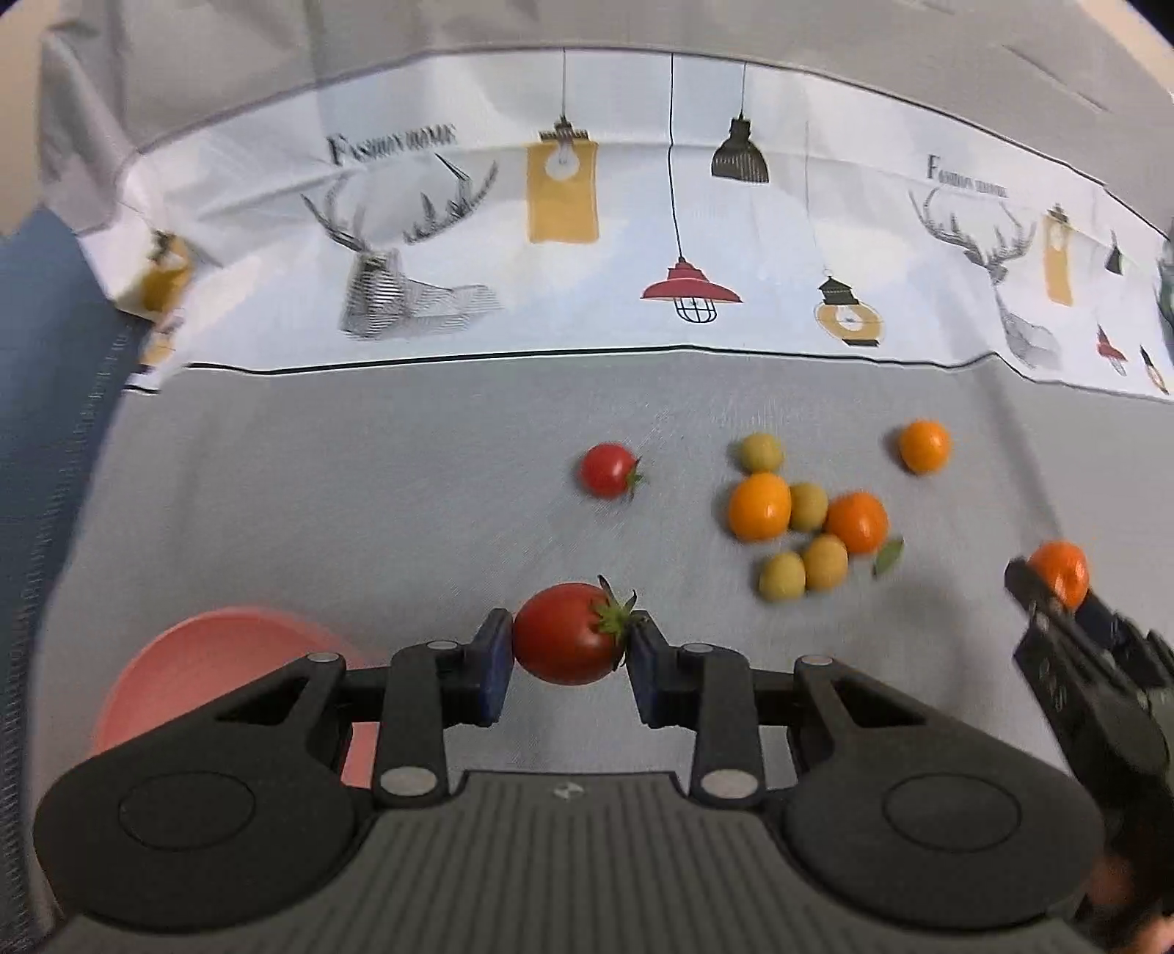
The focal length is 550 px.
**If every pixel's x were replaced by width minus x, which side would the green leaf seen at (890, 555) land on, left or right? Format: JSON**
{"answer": "left"}

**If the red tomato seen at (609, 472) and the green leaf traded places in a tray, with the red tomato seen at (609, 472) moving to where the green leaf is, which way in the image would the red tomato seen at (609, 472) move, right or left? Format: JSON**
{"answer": "right"}

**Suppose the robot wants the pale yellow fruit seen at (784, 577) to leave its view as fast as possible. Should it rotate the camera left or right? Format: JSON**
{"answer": "left"}

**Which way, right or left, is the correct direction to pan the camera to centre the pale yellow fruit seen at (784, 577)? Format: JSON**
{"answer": "right"}

